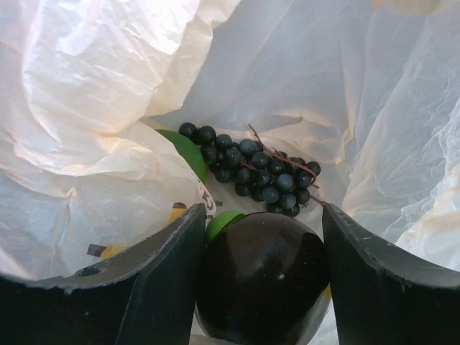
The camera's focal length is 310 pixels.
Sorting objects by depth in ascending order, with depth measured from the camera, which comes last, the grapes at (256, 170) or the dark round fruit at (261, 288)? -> the grapes
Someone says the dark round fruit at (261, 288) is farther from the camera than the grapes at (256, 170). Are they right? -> no
